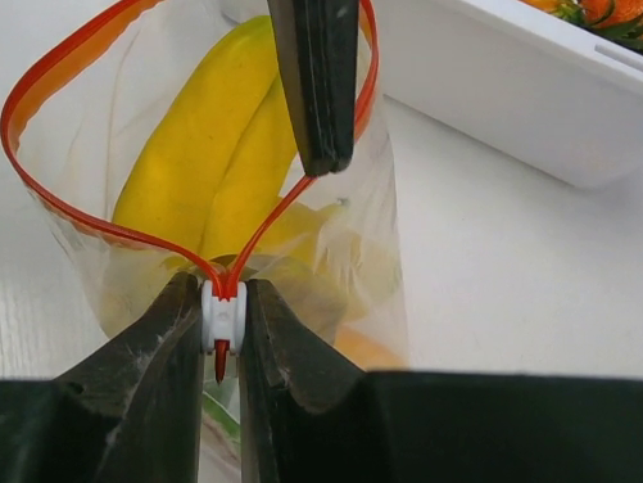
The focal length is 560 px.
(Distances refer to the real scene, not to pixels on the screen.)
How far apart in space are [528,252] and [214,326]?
0.390 m

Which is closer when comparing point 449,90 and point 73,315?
point 73,315

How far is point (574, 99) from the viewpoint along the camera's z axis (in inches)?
15.79

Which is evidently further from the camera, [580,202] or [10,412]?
[580,202]

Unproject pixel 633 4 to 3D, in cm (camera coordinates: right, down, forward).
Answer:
(25.2, -19.5, 48.9)

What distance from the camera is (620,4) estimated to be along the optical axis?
1.624 feet

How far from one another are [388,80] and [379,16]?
2.80 inches

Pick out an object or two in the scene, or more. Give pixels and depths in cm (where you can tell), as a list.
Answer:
- small white slider [221, 315]: 11.8 cm
- zip-top bag [377, 235]
- zipper [28, 86]

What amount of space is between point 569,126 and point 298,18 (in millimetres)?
384

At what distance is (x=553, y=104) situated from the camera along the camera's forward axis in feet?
1.361

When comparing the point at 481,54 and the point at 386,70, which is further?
the point at 386,70

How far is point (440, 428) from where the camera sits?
34 millimetres

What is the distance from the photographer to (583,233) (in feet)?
1.586

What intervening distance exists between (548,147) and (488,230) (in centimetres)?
7.9

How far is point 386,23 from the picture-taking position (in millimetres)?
405

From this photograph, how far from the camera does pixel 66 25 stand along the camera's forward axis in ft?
1.454

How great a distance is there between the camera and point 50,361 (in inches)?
13.25

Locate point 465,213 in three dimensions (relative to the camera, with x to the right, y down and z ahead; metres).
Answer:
(0.111, -0.022, 0.463)
